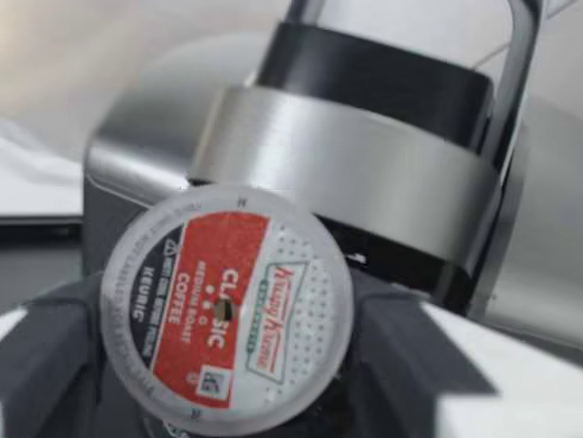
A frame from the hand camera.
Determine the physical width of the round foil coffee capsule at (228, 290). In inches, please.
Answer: ~1.5 in
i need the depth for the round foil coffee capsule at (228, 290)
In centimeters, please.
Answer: ~11.3 cm
